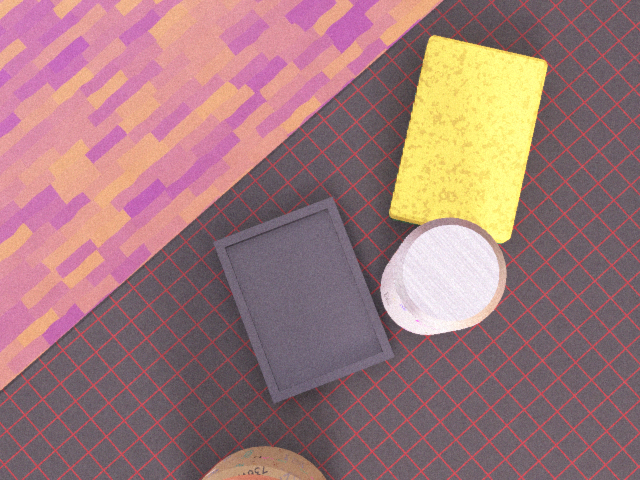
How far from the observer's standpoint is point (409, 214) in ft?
2.17

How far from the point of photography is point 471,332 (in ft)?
2.23

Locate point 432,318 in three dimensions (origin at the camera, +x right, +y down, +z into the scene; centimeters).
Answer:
(5.2, 3.7, 54.8)

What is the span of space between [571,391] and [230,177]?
0.90 meters

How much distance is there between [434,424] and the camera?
0.68 m

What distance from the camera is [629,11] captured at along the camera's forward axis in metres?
0.70

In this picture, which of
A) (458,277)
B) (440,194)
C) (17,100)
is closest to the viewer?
(458,277)

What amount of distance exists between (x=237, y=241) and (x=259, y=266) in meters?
0.02

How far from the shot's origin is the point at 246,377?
0.68 m

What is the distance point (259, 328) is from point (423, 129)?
147 mm

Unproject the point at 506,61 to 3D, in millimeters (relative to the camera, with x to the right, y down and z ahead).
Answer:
(106, -102, 671)

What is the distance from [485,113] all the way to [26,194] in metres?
0.97

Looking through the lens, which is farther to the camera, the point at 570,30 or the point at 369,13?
the point at 369,13

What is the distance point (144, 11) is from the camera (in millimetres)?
1542

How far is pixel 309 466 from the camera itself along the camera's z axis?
0.64 meters

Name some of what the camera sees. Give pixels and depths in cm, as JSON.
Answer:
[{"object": "tray", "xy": [303, 299], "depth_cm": 67.9}, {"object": "sponge", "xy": [468, 136], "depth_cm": 66.6}]

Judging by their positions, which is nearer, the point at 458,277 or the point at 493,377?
the point at 458,277

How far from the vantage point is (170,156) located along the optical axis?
152.3 centimetres
